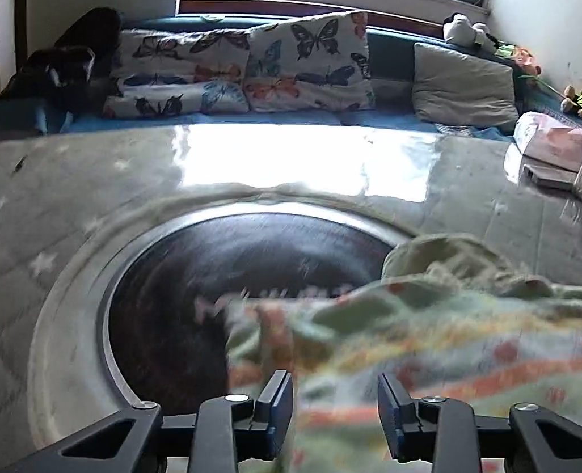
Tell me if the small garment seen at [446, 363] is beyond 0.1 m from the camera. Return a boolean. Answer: true
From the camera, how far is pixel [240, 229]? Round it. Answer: 0.34 m
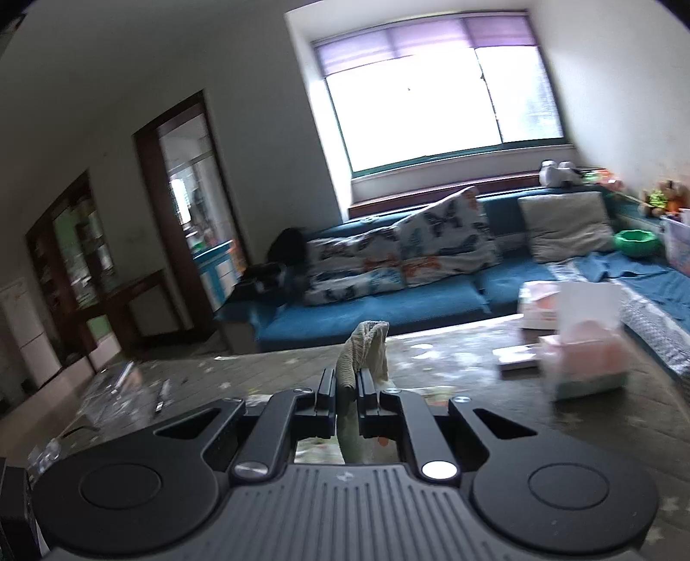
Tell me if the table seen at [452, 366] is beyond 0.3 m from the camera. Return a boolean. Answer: true
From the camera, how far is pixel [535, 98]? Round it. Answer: 2.09 m
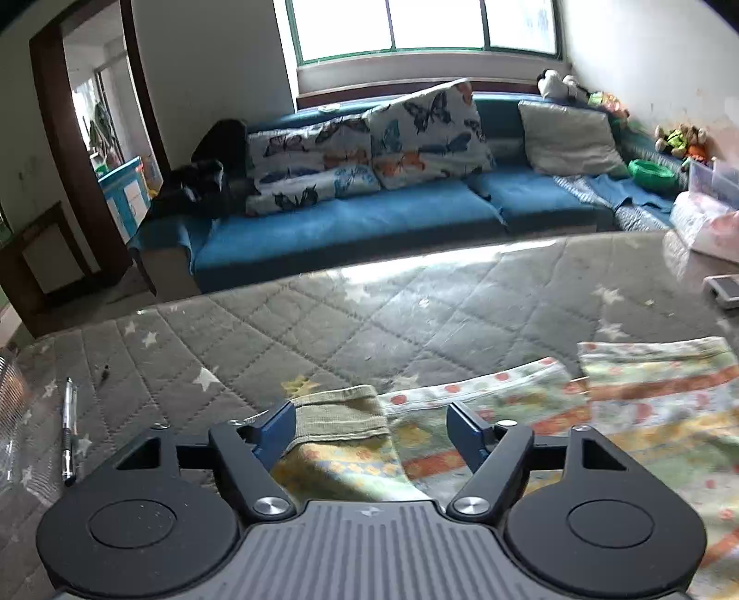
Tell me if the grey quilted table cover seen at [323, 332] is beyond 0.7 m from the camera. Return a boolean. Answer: false
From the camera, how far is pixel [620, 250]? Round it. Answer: 0.31 m
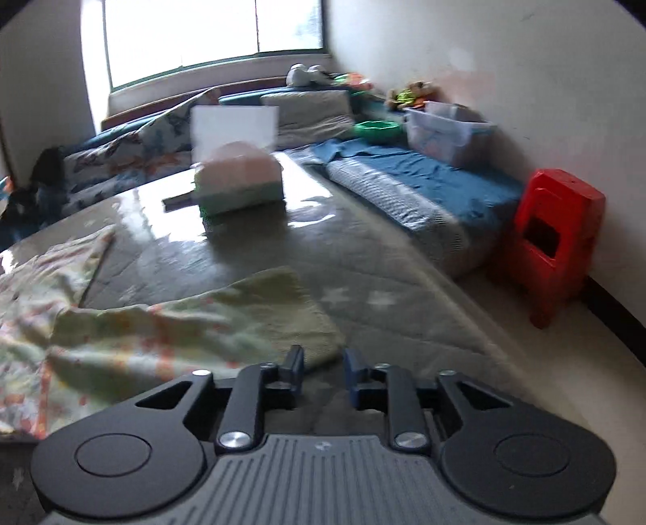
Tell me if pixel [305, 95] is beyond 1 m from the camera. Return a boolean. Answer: true
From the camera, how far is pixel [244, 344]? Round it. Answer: 0.21 m
